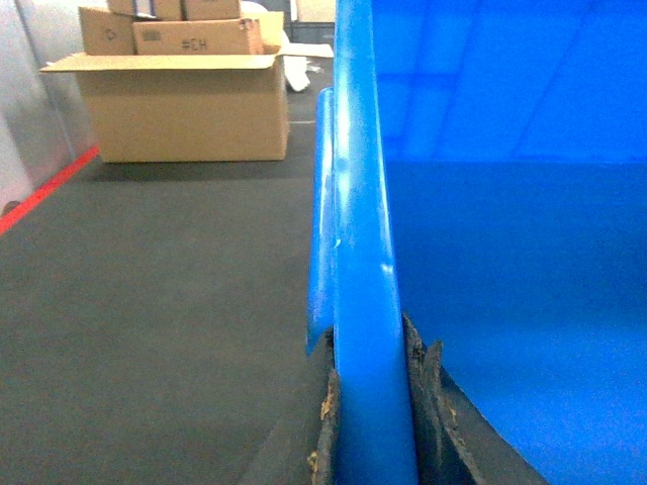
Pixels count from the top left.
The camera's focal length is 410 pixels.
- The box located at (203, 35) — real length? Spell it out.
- Twenty-eight centimetres.
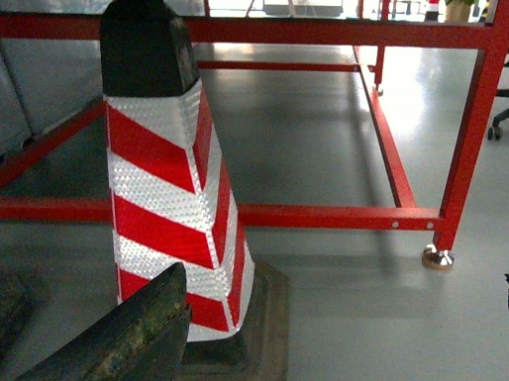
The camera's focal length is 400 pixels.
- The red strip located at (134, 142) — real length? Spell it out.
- Twelve centimetres.
